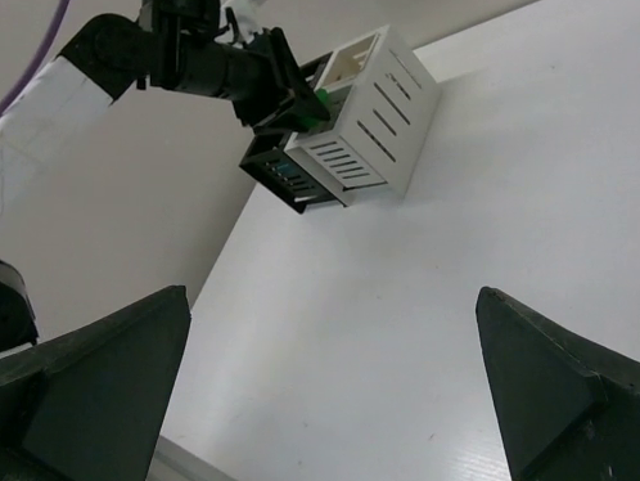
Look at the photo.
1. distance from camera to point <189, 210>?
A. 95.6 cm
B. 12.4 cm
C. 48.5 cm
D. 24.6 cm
A
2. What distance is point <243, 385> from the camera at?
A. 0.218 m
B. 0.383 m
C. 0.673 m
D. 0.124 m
C
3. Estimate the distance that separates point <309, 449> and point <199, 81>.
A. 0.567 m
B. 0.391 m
B
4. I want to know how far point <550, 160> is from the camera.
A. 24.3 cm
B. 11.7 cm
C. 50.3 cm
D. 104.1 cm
C
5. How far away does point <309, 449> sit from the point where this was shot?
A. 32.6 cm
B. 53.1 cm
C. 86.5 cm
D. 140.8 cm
B
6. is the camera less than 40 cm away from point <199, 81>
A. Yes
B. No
B
